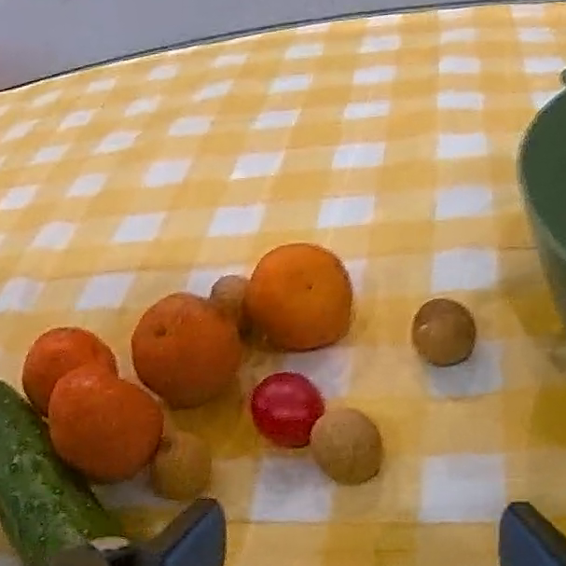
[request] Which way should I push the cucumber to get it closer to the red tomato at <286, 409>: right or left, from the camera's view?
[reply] right
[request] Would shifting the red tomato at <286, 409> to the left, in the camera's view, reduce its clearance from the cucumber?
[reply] yes
